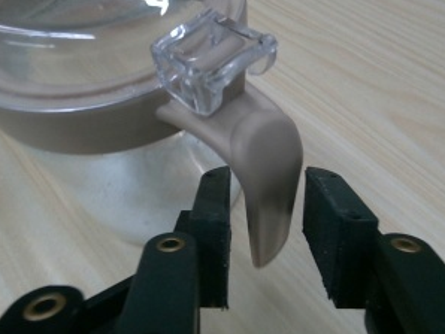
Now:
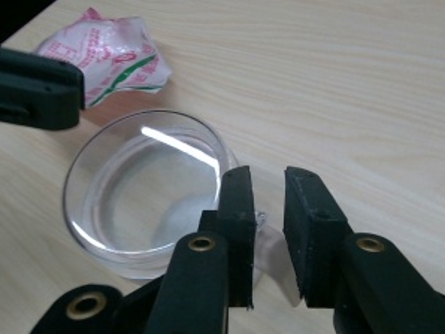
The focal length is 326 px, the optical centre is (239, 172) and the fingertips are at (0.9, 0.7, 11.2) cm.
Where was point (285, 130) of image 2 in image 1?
[312, 60]
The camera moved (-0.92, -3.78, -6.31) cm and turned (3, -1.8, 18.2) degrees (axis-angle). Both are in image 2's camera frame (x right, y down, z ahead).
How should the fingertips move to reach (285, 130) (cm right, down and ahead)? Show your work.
Match in image 1: (312, 60)
Lens distortion: small
Without the rotation = (312, 60) rotated by (-3, 1.8, -18.2) degrees = (286, 59)
Shift in y = 59 − 130 = -71 px
Pixels from centre = 59 − 172 = -113 px
Depth = (focal length × move down − pixels from centre × move ahead) / shift = (326 × (-3.78) − (-113) × (-6.31)) / (-71) = (-1232.28 − 713.03) / (-71) = -1945.31 / (-71) = 27.4 cm
Right of the camera = (x − centre x) × depth / focal length = (285 − 239) × 27.4 / 326 = 3.9 cm
Down from the camera = (y − centre y) × depth / focal length = (130 − 172) × 27.4 / 326 = -3.5 cm
Offset = (right, down, depth) − fingertips = (3.9, -3.5, 27.4) − (0.9, 0.7, 11.2) = (3.0, -4.2, 16.2) cm
Would closing now pinch that exact spot? no
